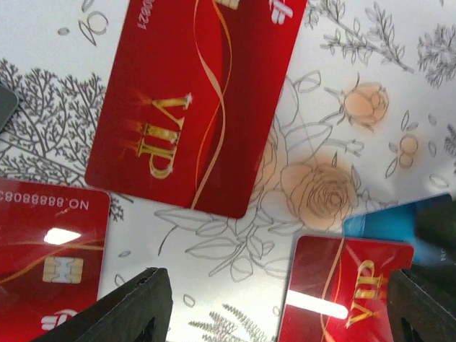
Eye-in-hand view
Q: Which lateral direction should the end effector move to get clear of the red VIP card at column 36, row 223?
A. right B. left
A: A
Q: Pick right or left: which side of the blue card at column 387, row 224 is the gripper on in the image?
A. left B. right
A: A
Q: If the gripper travels 0.09m the way it's pointing, do its fingertips stop short of the point level with the blue card at column 387, row 224?
A. Yes B. No
A: B
Q: Should the gripper move down or up in the image to stay away from the red VIP card at column 36, row 223?
A. up B. down
A: B
